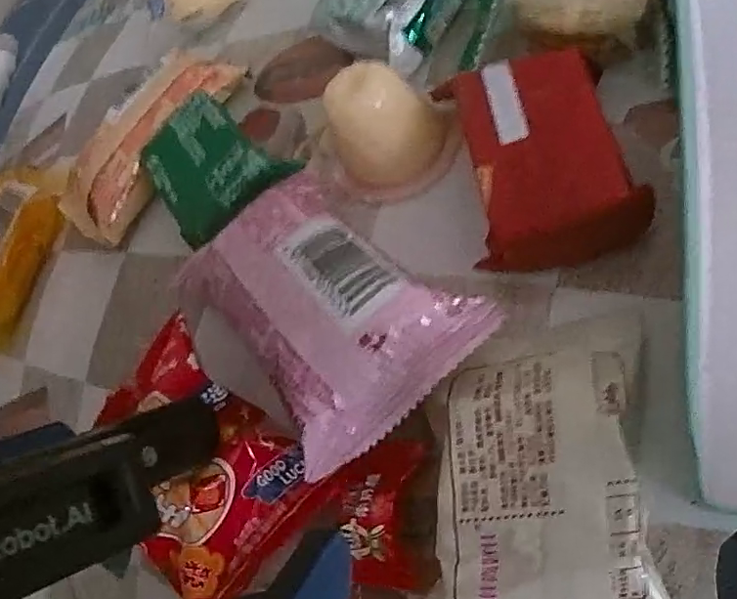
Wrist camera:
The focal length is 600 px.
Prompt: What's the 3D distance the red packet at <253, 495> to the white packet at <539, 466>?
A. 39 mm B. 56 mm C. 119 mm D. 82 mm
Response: D.

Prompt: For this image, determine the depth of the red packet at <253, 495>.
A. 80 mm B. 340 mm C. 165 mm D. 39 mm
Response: C.

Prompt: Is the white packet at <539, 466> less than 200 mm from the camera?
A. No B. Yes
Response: B.

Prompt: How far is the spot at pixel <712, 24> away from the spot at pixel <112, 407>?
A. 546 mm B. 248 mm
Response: B.

